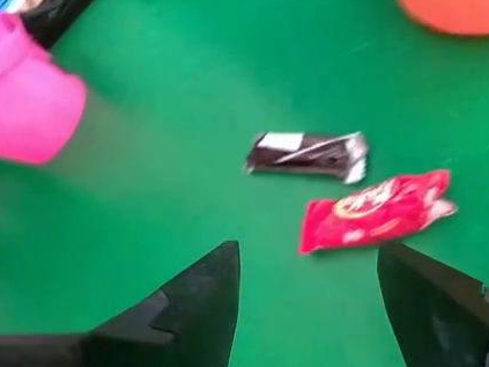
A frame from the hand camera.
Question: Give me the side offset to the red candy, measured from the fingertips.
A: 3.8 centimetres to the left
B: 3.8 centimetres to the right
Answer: B: 3.8 centimetres to the right

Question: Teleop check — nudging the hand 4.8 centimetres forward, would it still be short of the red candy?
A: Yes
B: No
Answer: A: Yes

